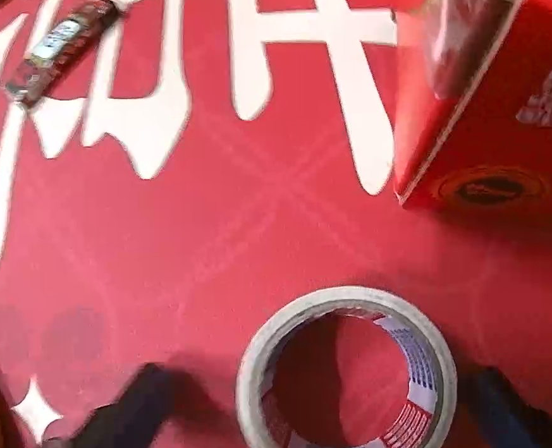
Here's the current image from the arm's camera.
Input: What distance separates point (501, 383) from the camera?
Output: Estimated at 3.3 in.
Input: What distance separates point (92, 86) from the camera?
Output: Estimated at 6.0 in.
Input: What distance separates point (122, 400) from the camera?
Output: Estimated at 3.5 in.
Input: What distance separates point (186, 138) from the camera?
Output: Estimated at 5.5 in.
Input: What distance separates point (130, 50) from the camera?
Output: Estimated at 6.2 in.
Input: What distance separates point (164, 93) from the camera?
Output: Estimated at 5.8 in.
